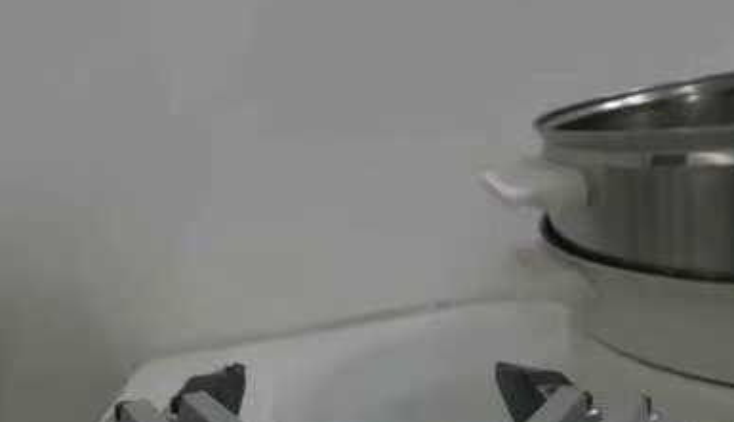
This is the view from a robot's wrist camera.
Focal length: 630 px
If you measured from the camera, would the spot at (x=107, y=281) or the spot at (x=509, y=191) be closer?
(A) the spot at (x=509, y=191)
(B) the spot at (x=107, y=281)
A
Tell me the distance from the viewpoint to the spot at (x=25, y=379).
(A) 20.3 inches
(B) 28.5 inches
B
Range to the spot at (x=563, y=18)?
(A) 138.7 inches
(B) 79.6 inches
(C) 26.2 inches
(D) 45.7 inches
C
i need the depth for the spot at (x=367, y=151)
(A) 43.2 inches
(B) 17.1 inches
(C) 27.2 inches
C
Could you estimate how far the spot at (x=258, y=96) is from the camera?
(A) 26.6 inches
(B) 17.5 inches
A
